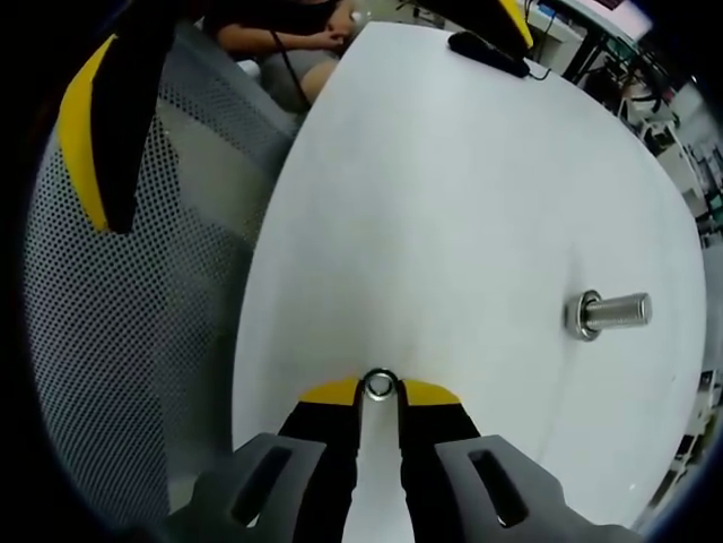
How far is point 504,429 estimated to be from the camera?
114mm

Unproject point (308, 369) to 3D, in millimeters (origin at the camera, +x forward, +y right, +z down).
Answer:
(125, -35, 52)

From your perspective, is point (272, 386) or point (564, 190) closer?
point (272, 386)

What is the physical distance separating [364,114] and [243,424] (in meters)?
0.240

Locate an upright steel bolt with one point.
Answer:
(610, 311)

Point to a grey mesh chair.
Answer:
(148, 294)

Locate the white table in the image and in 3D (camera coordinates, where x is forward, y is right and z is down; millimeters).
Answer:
(452,204), at (143, 52, -46)

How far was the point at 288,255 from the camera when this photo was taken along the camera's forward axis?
13.8 centimetres

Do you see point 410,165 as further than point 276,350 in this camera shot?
Yes

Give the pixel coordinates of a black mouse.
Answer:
(486, 51)

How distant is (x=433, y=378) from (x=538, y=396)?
0.269 feet

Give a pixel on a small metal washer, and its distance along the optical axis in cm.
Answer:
[381, 386], 12.2 cm

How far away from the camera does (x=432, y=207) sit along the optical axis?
142 mm

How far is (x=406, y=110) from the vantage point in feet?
0.524

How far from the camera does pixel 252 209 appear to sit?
0.519 ft

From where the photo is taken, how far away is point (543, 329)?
0.414ft

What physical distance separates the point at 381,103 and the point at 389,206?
10.2 cm

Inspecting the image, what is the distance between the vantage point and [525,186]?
146 mm

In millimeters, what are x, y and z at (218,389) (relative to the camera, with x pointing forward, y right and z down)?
(136, -111, 83)

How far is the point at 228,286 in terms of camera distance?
0.146m

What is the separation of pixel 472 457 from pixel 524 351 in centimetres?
10.2

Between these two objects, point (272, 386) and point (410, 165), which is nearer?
point (272, 386)
